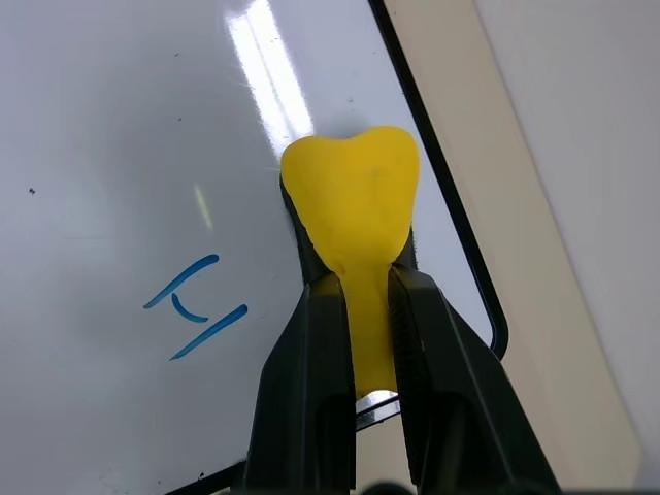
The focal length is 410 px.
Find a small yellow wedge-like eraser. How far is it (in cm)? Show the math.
Pixel: (352, 186)
Edge pixels: (346, 140), (381, 389)
Apparent size = √((381 - 346)² + (389 - 140)²) = 251 px
Actual size ≈ 6.3 cm
Depth = focal length · actual size / apparent size = 410 · 6.3 / 251 = 10.3 cm
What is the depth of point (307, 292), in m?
0.08
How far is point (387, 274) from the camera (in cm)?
9.8
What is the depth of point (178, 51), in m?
0.14
